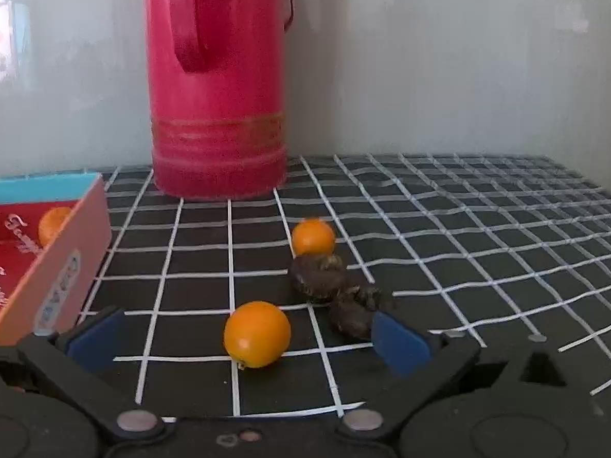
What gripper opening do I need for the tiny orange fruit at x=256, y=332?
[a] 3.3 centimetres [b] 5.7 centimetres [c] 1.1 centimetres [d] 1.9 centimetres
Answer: [a] 3.3 centimetres
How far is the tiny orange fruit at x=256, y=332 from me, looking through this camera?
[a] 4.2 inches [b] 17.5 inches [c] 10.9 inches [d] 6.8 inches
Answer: [d] 6.8 inches
